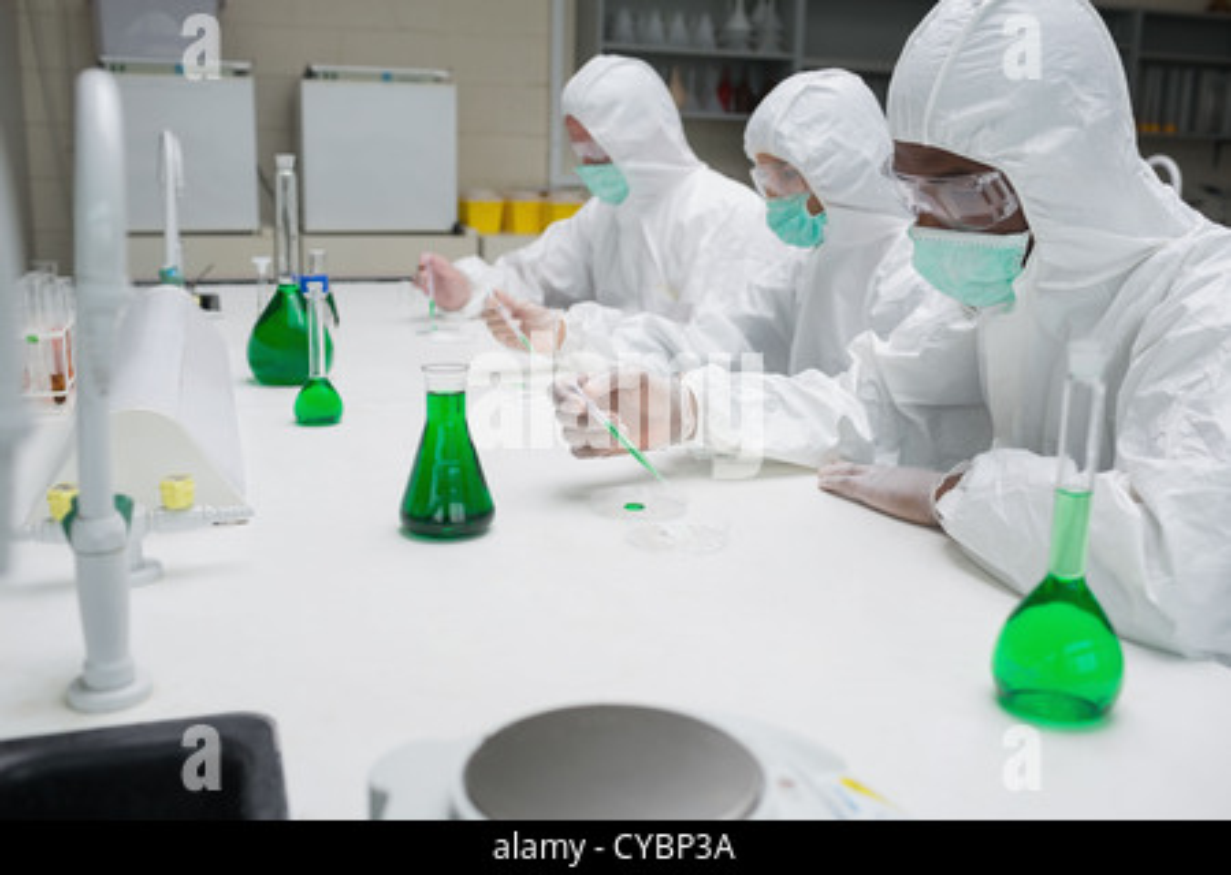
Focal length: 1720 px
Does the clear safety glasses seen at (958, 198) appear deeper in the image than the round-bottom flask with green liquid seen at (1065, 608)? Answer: yes
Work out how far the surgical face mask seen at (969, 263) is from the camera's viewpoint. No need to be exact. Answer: approx. 1.6 meters
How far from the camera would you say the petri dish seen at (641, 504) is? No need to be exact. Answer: approx. 1.6 meters
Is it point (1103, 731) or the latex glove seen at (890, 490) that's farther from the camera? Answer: the latex glove seen at (890, 490)
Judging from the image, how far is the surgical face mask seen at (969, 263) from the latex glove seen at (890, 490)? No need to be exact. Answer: approx. 0.2 meters
